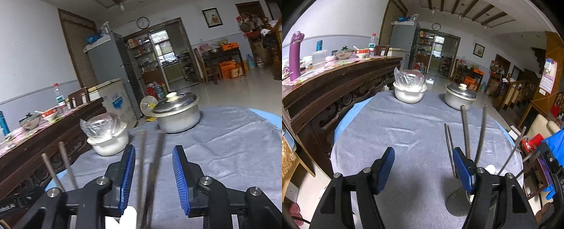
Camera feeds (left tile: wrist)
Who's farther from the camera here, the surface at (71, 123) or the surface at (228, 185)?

surface at (71, 123)

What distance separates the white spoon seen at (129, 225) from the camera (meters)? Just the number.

0.18

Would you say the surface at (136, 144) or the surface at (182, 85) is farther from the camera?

surface at (182, 85)

